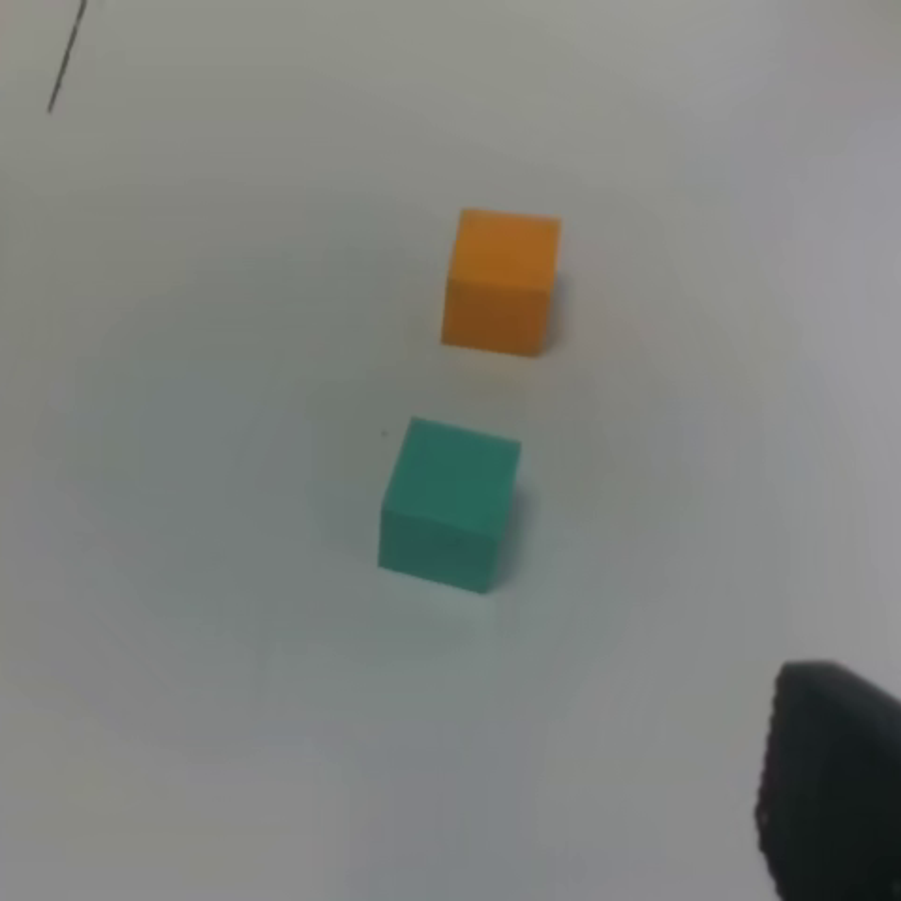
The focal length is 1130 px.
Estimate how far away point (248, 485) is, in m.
0.431
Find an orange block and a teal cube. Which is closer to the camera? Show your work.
Orange block: at (503, 254), depth ≈ 44.7 cm
Teal cube: at (445, 511), depth ≈ 37.6 cm
Depths: 37.6 < 44.7
Closer to the camera: teal cube
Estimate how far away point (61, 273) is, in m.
0.505
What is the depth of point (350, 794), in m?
0.356
